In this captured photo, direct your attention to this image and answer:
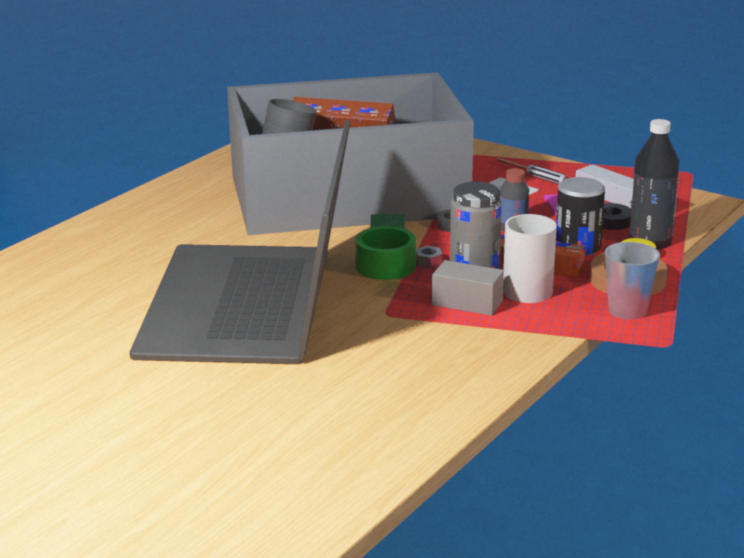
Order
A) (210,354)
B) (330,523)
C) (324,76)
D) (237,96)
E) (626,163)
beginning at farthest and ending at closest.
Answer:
(324,76), (626,163), (237,96), (210,354), (330,523)

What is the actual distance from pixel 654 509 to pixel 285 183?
1226mm

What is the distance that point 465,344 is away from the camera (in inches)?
78.06

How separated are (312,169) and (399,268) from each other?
247 millimetres

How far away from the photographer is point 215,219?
2.38m

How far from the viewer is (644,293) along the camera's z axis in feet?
6.63

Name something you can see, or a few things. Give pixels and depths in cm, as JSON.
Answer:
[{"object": "screwdriver", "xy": [538, 172], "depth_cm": 251.2}, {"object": "bottle", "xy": [514, 195], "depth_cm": 228.4}]

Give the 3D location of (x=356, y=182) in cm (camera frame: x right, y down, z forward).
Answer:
(-2.6, -16.0, 231.0)

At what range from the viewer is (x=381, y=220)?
229.8 cm

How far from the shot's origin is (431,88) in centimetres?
252.8

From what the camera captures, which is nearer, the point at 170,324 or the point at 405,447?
the point at 405,447

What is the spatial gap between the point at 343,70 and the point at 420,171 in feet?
11.34

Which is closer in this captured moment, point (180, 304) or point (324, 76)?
point (180, 304)

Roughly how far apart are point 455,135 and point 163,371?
676 millimetres

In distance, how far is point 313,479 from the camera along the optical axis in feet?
5.54

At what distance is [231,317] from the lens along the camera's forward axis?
2.03 m

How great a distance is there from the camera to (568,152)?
488.0cm

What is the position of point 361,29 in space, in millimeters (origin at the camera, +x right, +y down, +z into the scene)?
(-47, -1108, 6228)
